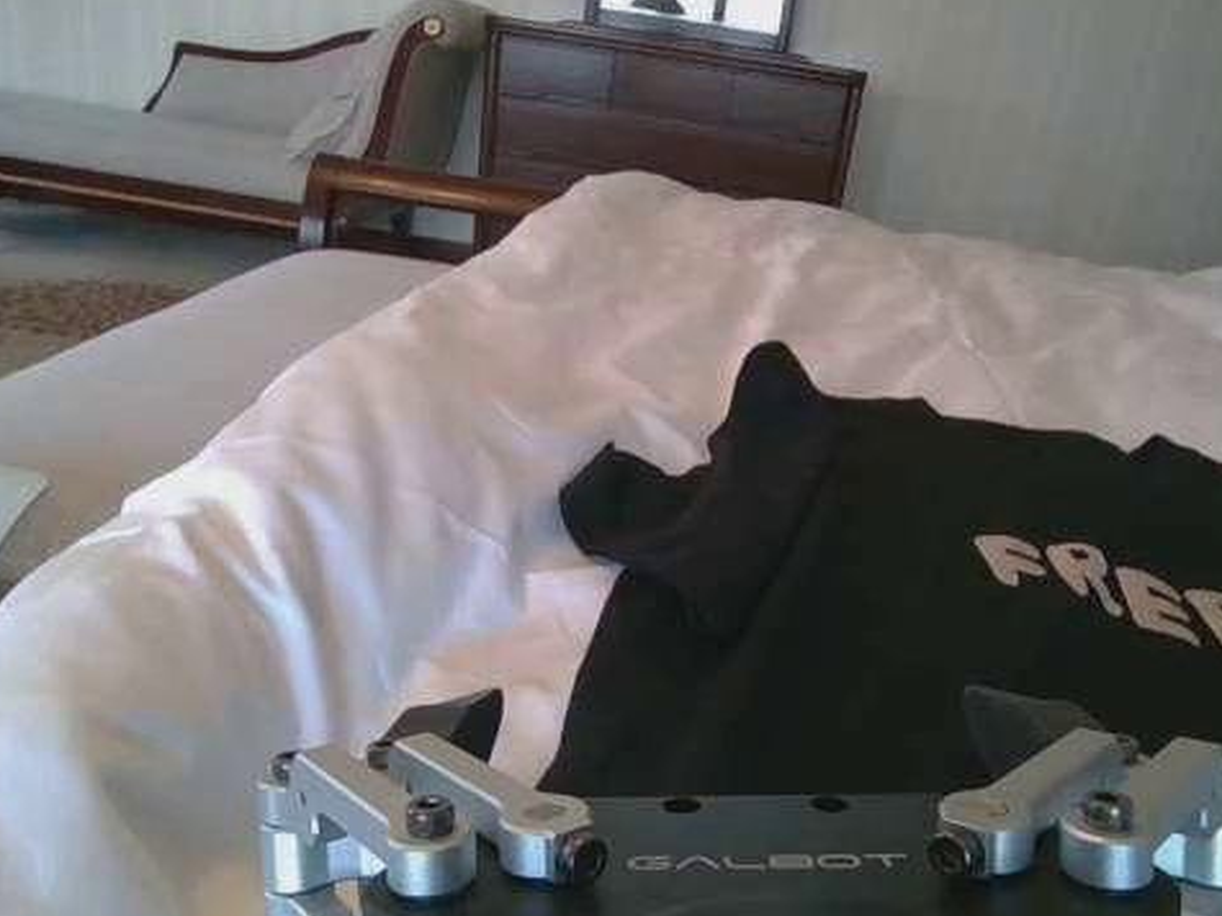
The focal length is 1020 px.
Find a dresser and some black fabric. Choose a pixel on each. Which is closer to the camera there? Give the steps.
Dresser: pixel (582, 101), depth ≈ 310.7 cm
Black fabric: pixel (811, 603), depth ≈ 42.5 cm
Comparison: 42.5 < 310.7
Closer: black fabric
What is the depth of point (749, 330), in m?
0.865
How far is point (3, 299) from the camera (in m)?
2.651
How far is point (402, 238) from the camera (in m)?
3.710
